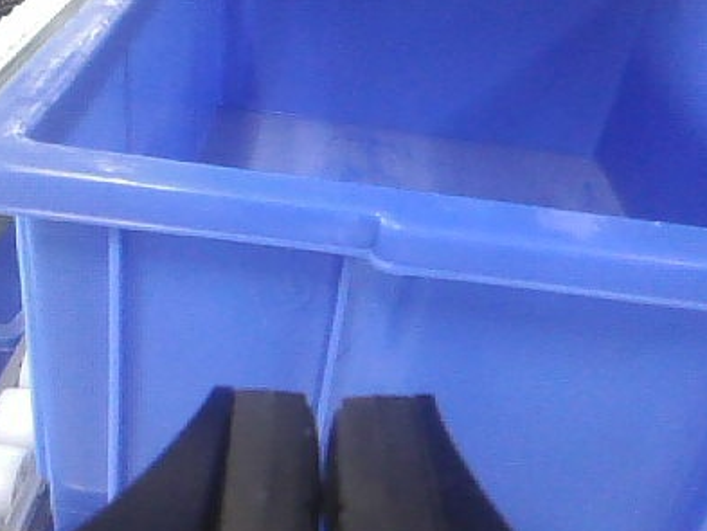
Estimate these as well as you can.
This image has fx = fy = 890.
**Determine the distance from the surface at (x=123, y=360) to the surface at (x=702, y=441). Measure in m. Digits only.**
0.190

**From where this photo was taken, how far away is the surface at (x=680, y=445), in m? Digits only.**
0.299

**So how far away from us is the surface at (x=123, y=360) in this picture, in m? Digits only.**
0.287

